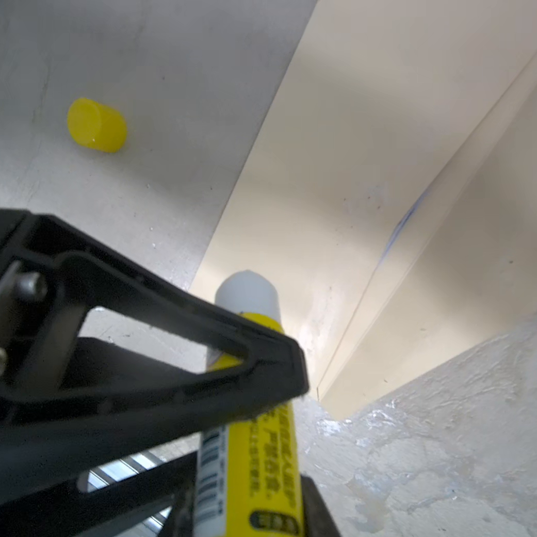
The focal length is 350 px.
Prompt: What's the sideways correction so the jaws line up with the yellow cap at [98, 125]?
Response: Left 0.084m.

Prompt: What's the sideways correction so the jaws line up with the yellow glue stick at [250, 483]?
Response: Right 0.002m.

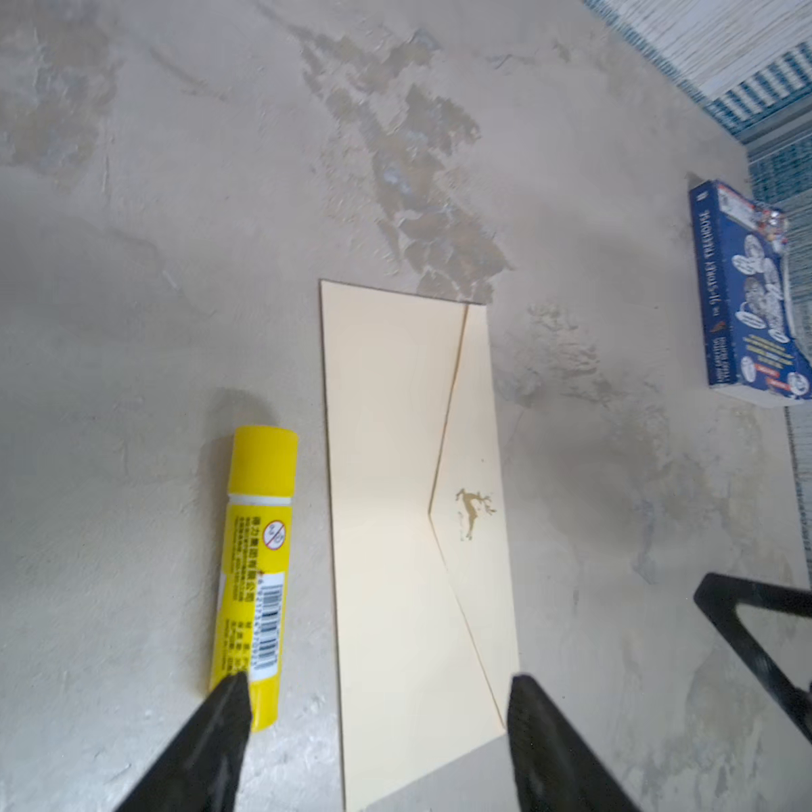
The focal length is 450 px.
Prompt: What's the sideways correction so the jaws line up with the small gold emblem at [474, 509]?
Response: Right 0.055m.

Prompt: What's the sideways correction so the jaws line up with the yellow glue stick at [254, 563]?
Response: Left 0.044m.

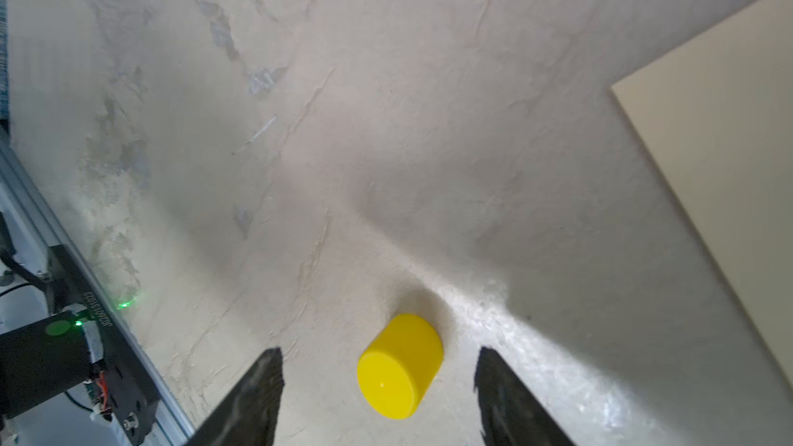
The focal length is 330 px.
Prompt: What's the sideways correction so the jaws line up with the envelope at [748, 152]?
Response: Right 0.089m.

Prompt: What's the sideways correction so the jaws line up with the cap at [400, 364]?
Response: Right 0.008m.

